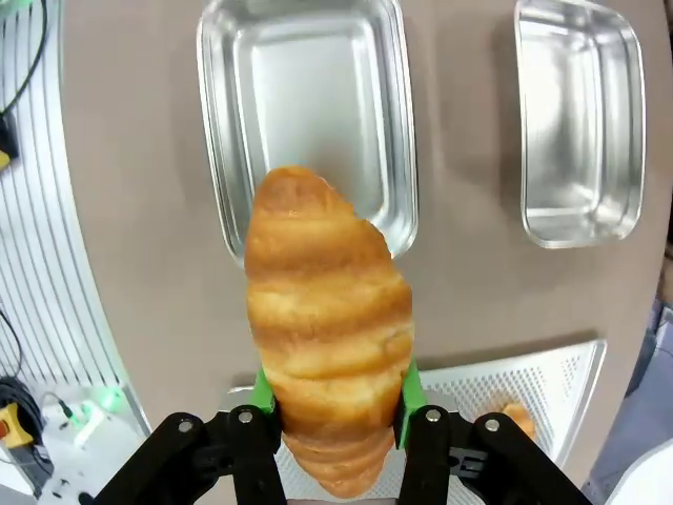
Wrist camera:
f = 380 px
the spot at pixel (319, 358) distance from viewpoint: 4.0 inches
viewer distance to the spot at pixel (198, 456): 3.6 inches
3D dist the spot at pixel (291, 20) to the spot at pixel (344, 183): 5.2 inches
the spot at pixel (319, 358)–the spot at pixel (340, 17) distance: 9.6 inches
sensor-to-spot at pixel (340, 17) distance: 9.3 inches
